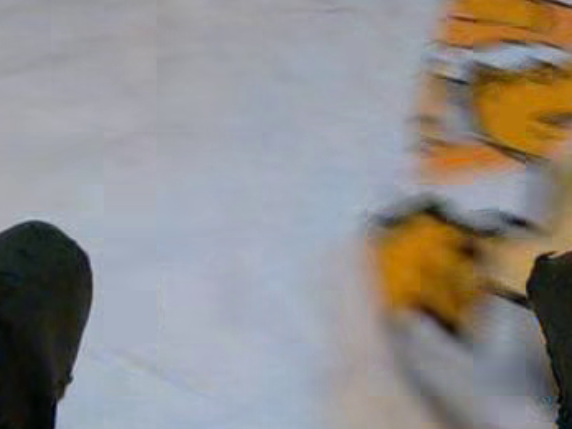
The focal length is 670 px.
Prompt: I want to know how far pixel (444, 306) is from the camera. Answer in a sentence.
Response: The picture puts pixel (444, 306) at a depth of 240 millimeters.

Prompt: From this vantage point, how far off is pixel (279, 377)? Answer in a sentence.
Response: Looking through the camera, pixel (279, 377) is about 287 millimeters away.

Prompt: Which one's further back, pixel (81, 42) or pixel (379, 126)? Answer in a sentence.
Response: When pixel (81, 42) and pixel (379, 126) are compared by camera distance, the farther is pixel (81, 42).

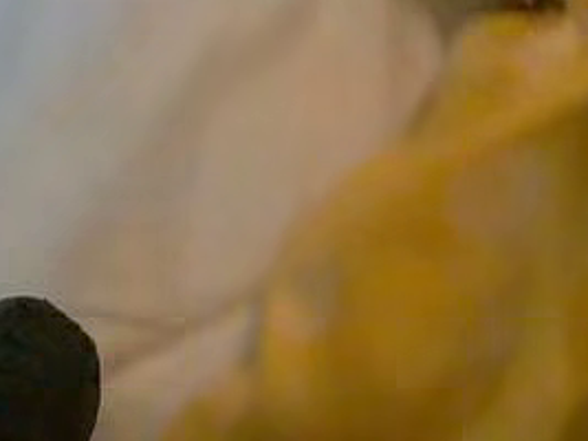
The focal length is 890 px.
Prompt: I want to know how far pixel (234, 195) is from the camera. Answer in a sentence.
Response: The picture puts pixel (234, 195) at a depth of 156 millimeters.

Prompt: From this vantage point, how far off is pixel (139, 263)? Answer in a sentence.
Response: Looking through the camera, pixel (139, 263) is about 150 millimeters away.

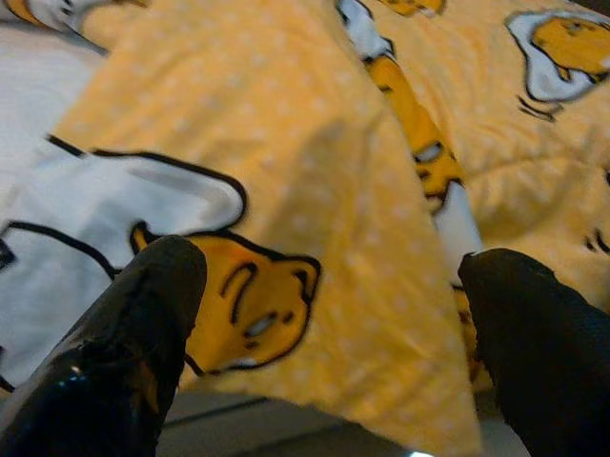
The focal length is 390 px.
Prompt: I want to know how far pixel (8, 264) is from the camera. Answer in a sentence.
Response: The picture puts pixel (8, 264) at a depth of 258 millimeters.

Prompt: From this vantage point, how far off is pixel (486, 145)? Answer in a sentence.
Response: Looking through the camera, pixel (486, 145) is about 346 millimeters away.

